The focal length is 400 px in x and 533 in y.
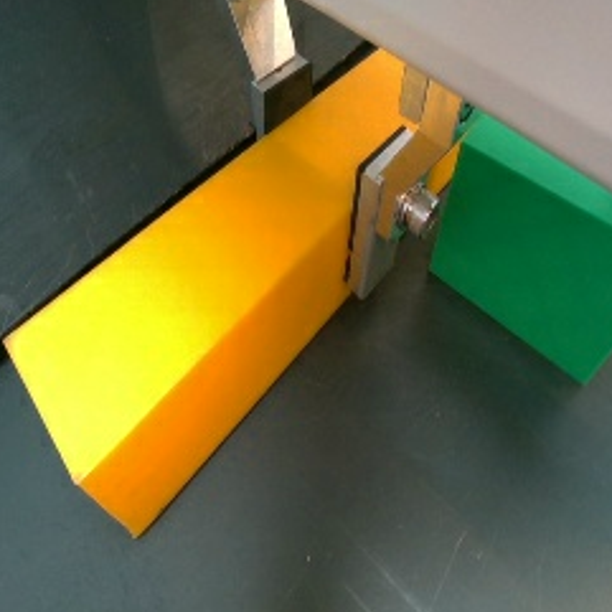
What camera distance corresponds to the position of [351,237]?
0.124 meters

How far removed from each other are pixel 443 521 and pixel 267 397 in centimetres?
6.0

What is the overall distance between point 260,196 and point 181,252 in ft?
0.086

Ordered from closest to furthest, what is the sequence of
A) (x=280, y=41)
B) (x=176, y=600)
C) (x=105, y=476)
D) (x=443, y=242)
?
(x=105, y=476) < (x=176, y=600) < (x=280, y=41) < (x=443, y=242)

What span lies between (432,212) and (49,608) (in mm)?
128

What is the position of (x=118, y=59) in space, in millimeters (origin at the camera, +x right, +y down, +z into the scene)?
(-74, -73, 155)

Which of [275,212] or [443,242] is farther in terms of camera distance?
[443,242]

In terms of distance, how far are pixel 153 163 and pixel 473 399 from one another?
0.139 m

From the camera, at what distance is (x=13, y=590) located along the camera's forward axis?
0.104m

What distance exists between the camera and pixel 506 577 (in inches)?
4.20

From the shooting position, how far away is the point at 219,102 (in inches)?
7.06

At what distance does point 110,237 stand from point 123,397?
0.082 meters

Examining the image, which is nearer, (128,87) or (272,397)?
(272,397)

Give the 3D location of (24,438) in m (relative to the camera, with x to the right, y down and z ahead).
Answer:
(-0.091, 0.032, 0.125)

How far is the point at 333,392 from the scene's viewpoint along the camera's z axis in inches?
5.24

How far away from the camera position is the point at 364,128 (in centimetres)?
13.4

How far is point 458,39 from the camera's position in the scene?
5.2 cm

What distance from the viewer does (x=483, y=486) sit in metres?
0.118

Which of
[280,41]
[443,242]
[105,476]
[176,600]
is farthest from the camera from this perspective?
[443,242]

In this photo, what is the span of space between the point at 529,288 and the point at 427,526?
0.067 meters

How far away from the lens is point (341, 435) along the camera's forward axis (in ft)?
0.413

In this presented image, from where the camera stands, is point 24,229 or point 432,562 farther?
point 24,229

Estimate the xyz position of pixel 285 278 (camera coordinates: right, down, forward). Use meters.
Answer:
(-0.005, -0.006, 0.105)
